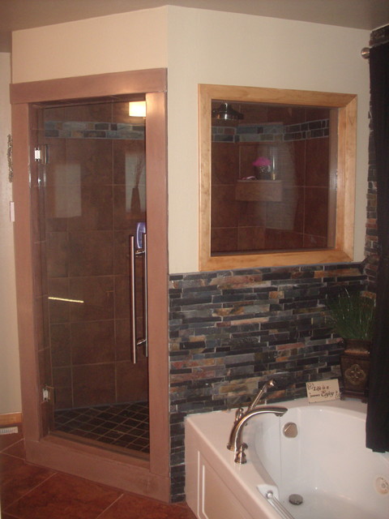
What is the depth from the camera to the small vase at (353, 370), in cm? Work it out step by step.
Edge pixels: (356, 339), (353, 397)
Physical size across the line of sight ≈ 30.0 cm
Size in pixels = √((356 − 353)² + (397 − 339)²) = 58 px
Focal length ≈ 540 px
Depth = focal length × physical size ÷ size in pixels = 540 × 30.0 ÷ 58 = 279.3 cm
